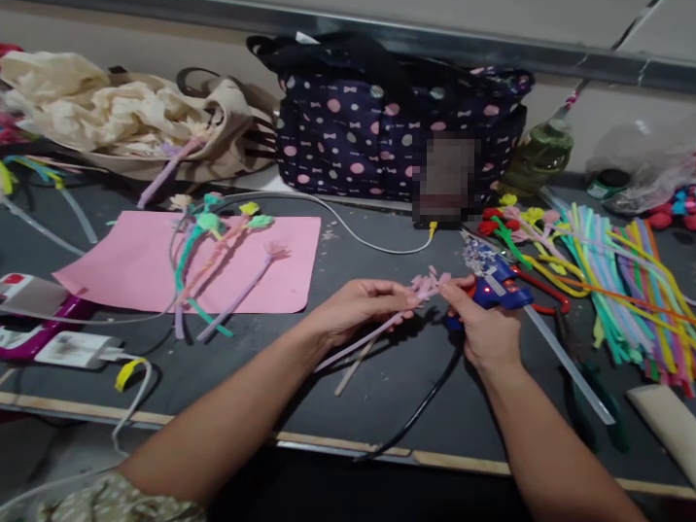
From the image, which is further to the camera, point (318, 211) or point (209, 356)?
point (318, 211)

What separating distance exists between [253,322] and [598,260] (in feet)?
1.647

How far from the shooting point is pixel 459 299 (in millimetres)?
302

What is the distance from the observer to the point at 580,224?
1.486 feet

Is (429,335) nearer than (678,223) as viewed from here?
Yes

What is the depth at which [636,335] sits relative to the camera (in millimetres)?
339

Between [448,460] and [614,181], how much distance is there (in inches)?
25.40

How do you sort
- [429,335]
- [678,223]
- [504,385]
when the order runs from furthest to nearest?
[678,223]
[429,335]
[504,385]

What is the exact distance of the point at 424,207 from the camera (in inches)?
18.56

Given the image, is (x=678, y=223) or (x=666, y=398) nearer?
(x=666, y=398)

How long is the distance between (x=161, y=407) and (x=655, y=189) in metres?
0.823

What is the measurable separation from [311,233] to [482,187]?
28.9 centimetres

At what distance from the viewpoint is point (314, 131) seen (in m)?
0.443

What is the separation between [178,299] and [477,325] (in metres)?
0.361

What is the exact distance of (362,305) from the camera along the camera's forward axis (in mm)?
324

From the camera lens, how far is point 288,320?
41.0 centimetres

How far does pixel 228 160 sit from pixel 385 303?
0.405 m

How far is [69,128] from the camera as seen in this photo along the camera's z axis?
463 millimetres

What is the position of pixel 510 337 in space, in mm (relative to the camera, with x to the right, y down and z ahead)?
(155, 97, 276)

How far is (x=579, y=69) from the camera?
345 mm

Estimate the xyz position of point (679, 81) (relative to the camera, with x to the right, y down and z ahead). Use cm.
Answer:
(47.1, -34.0, 35.4)

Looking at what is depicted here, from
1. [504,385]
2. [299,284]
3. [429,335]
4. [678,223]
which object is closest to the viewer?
[504,385]

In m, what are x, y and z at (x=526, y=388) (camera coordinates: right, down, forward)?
(0.166, 0.157, 0.270)
